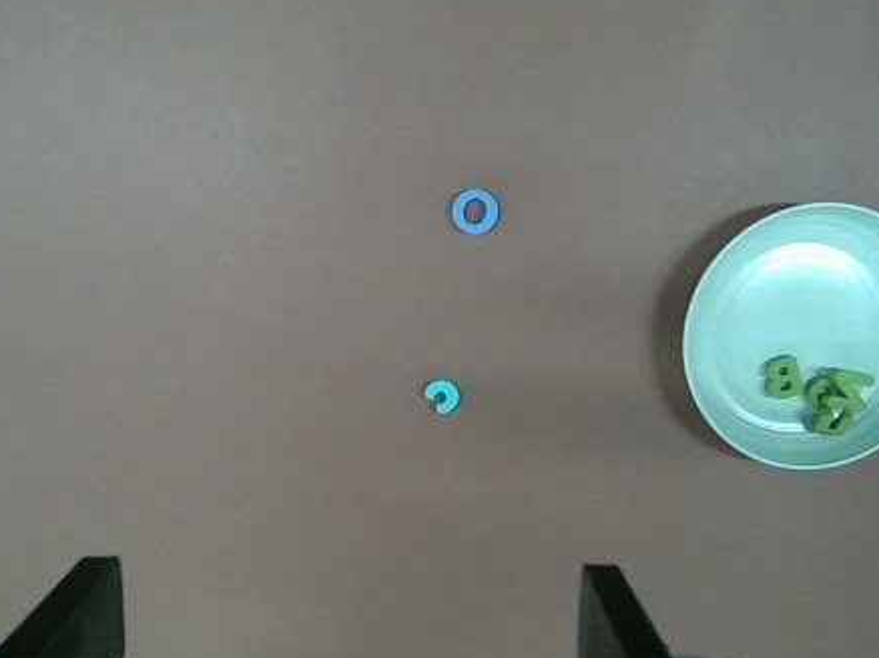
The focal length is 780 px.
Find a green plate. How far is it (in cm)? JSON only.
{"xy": [825, 283], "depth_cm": 58.1}
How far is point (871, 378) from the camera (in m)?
0.59
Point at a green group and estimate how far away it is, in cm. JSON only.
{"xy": [833, 398], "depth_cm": 58.3}
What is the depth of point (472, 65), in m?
0.56
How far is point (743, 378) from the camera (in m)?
0.59
